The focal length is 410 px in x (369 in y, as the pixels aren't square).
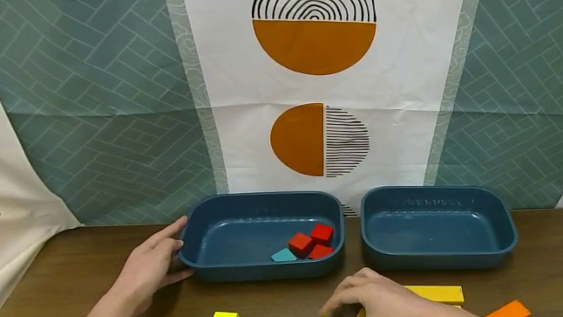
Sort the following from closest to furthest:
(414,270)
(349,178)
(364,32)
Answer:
(364,32)
(414,270)
(349,178)

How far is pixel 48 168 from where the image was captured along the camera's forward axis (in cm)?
67.4

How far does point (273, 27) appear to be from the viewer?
1.781 feet

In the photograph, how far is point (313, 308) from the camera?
58.2 cm

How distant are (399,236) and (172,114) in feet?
1.31

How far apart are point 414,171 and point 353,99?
0.600ft

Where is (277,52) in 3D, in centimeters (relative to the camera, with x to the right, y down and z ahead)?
(-0.3, -15.2, 56.4)

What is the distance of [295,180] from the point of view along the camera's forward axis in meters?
0.70

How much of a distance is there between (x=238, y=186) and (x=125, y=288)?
0.25m

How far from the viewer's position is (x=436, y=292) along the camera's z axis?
1.799 feet

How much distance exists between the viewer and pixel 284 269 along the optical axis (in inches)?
24.46

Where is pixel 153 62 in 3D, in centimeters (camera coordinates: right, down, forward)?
(-15.0, -12.8, 56.2)

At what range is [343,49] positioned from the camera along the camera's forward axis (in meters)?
0.55

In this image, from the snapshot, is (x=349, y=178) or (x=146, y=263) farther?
(x=349, y=178)

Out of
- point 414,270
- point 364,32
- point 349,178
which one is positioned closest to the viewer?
point 364,32

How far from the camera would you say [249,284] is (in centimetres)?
62.9

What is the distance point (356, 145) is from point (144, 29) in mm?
324

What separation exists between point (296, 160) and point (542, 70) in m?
0.39

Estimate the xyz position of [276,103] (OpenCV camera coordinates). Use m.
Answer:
(-0.006, -0.087, 0.621)

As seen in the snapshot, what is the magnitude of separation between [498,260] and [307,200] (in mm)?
341

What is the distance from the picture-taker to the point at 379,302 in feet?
1.54

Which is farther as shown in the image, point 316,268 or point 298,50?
point 316,268
